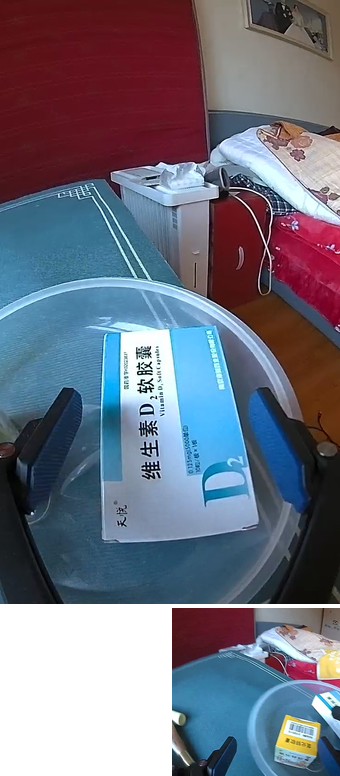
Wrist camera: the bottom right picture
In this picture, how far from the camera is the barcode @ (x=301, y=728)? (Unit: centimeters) 12.0
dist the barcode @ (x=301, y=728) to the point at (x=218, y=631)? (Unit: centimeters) 136.3
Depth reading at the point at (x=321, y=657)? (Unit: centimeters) 110.9
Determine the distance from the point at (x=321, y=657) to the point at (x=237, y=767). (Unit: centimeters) 129.5
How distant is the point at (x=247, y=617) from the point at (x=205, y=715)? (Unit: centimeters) 152.8
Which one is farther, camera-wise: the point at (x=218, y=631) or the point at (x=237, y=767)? point at (x=218, y=631)
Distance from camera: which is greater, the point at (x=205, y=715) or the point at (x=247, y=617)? point at (x=247, y=617)
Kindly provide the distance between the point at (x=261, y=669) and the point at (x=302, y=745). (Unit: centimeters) 29.4
